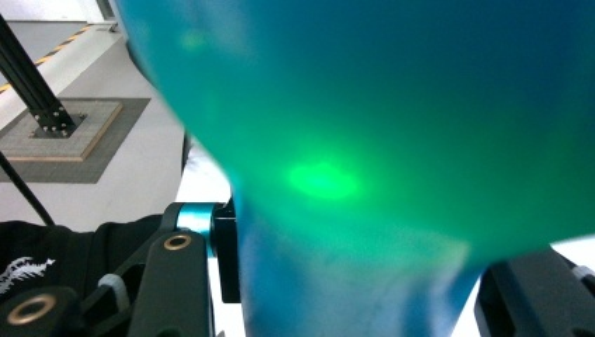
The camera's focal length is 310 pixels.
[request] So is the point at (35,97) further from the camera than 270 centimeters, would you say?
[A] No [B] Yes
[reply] A
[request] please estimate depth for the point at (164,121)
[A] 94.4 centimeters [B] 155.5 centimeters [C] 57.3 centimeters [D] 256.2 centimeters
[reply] B
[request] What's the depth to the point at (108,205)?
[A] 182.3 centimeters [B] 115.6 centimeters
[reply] B
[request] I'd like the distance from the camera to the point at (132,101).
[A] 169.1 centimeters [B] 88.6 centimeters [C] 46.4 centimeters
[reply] A
